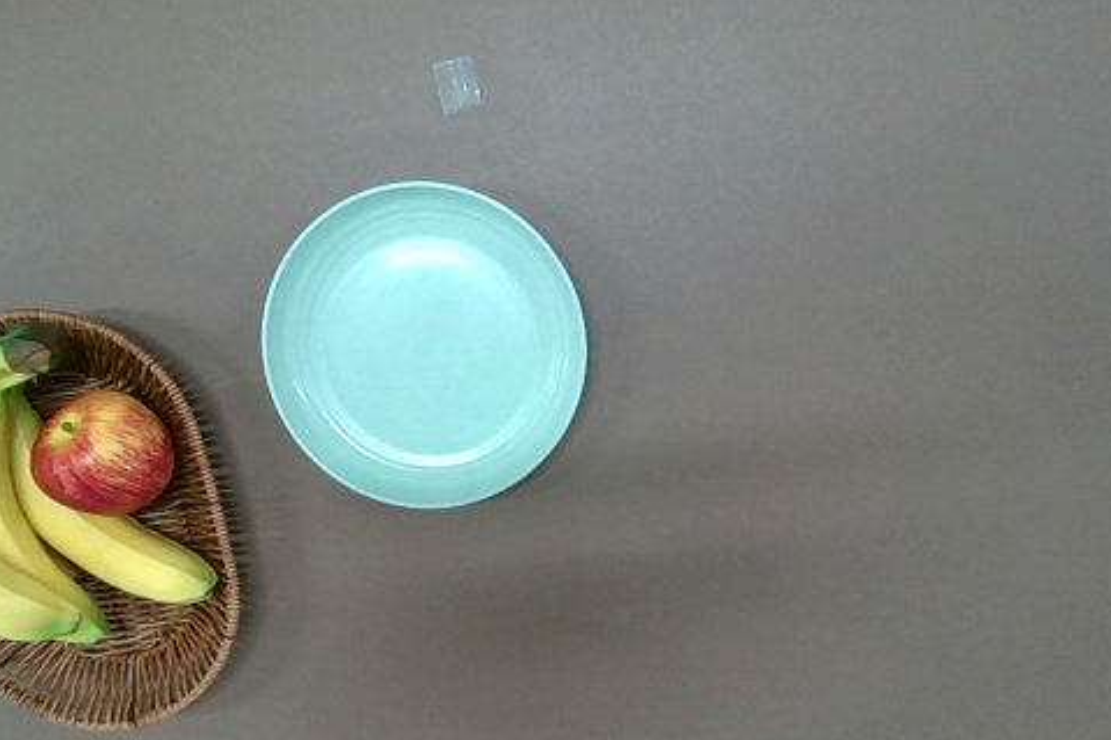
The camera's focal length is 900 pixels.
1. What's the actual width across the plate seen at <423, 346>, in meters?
0.199 meters wide.
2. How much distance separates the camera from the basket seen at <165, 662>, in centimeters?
Maybe 60.6 centimeters.
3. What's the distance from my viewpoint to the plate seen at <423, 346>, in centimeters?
Roughly 56.2 centimeters from the viewpoint.
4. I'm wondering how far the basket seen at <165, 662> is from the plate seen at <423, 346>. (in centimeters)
Just about 27.9 centimeters.
